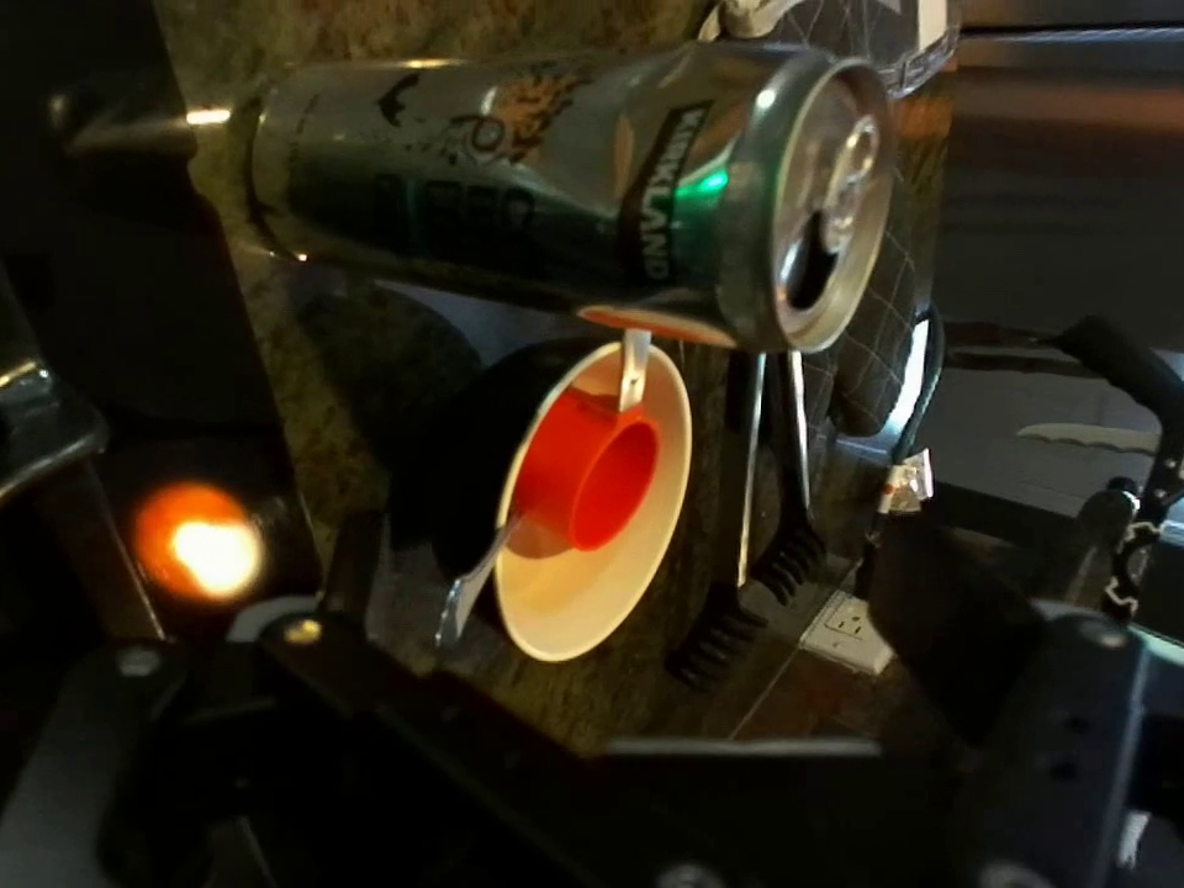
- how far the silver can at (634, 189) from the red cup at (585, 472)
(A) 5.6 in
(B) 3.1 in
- A
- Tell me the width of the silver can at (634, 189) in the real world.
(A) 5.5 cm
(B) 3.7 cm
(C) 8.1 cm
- A
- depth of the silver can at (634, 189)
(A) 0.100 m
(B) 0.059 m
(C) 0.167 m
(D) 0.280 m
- C
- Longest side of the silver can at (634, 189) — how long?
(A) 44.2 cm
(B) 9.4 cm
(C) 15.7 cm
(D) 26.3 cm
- C
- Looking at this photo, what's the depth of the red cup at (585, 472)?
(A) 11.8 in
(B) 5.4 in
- A
